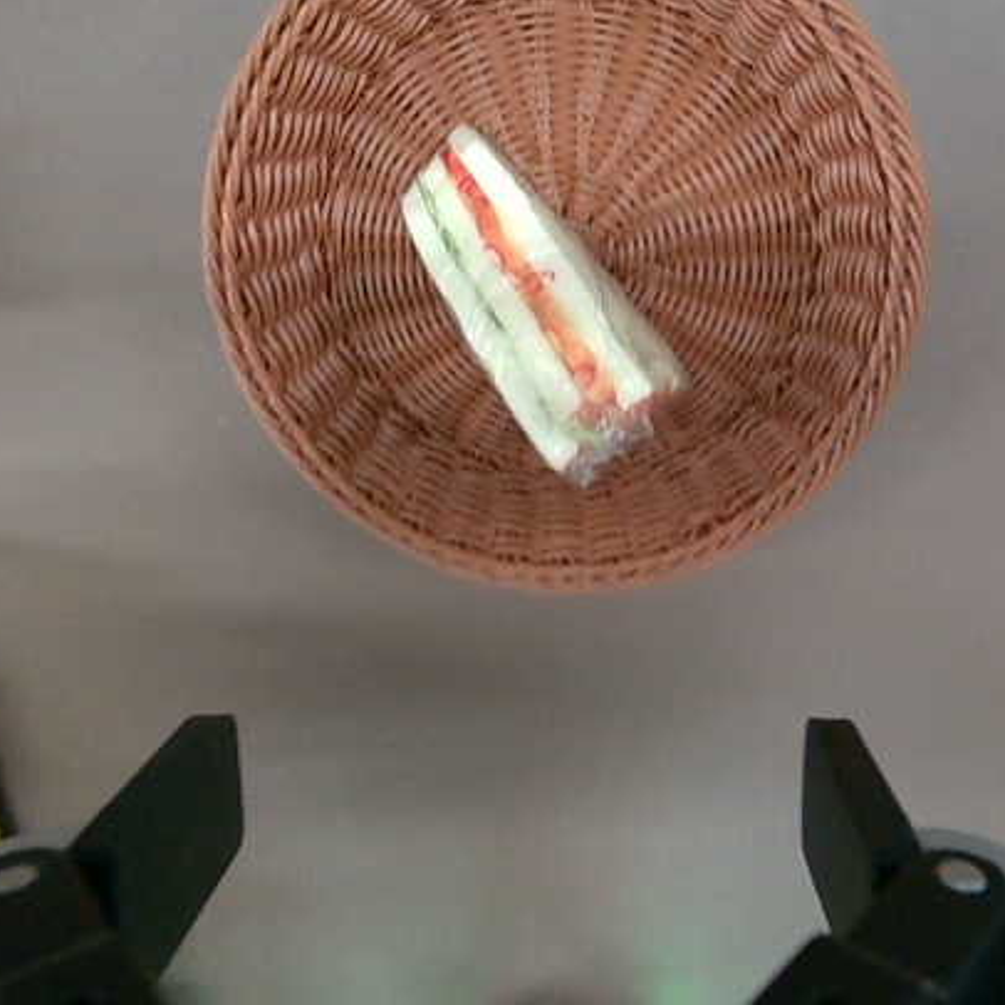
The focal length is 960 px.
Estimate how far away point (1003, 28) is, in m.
0.405
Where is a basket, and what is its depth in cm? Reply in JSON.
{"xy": [793, 112], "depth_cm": 40.1}
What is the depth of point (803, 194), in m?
0.419
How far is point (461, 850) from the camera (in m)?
0.563
